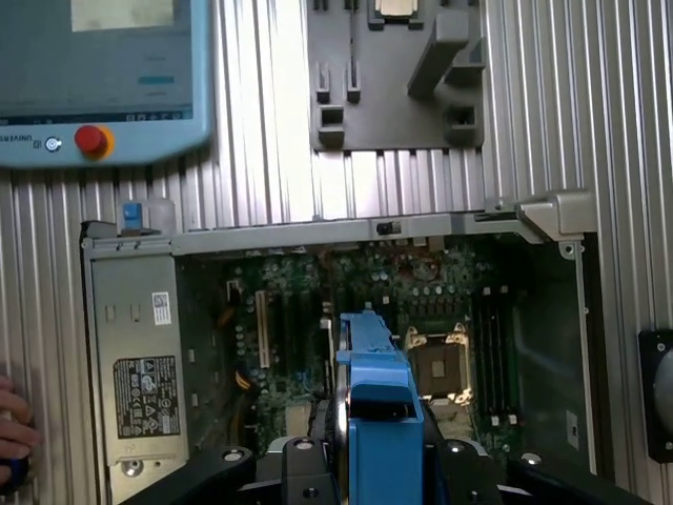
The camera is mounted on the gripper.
**Question:** At what distance from the camera does the teach pendant at (99, 73) appear?
**Answer:** 46.1 centimeters.

**Question:** Taking depth into account, what's the distance between the teach pendant at (99, 73) and the spot at pixel (80, 157)?
**Answer:** 9.8 centimeters.

**Question:** How much distance separates the camera from the spot at pixel (388, 15)?
**Answer:** 48.0 centimeters.

**Question:** What's the camera depth reading for the spot at pixel (154, 470)?
**Answer:** 33.1 centimeters.

**Question:** i need the depth for the spot at pixel (637, 261)
**Answer:** 50.3 centimeters.

